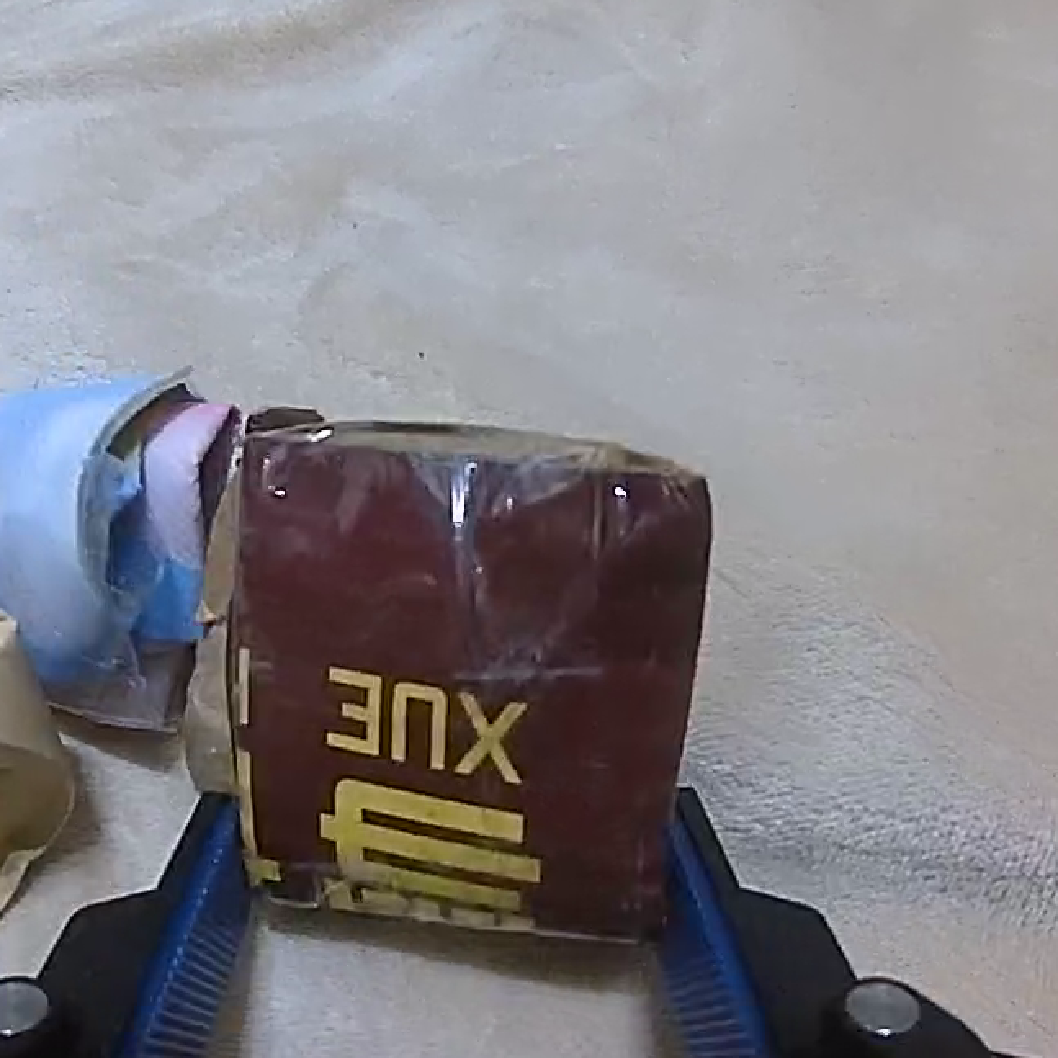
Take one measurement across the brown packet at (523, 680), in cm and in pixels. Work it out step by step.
Physical span ≈ 4.4 cm
Opposite edges: (230, 652), (689, 697)
Apparent span = √((689 − 230)² + (697 − 652)²) = 461 px
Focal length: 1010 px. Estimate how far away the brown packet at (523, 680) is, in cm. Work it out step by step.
Depth = focal length × physical span ÷ apparent span = 1010 × 4.4 ÷ 461 = 9.6 cm
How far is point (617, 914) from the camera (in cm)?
9.5
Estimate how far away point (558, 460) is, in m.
0.090
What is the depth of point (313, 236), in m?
0.190
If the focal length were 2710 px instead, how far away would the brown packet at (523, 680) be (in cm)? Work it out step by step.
Depth = focal length × physical span ÷ apparent span = 2710 × 4.4 ÷ 461 = 25.9 cm
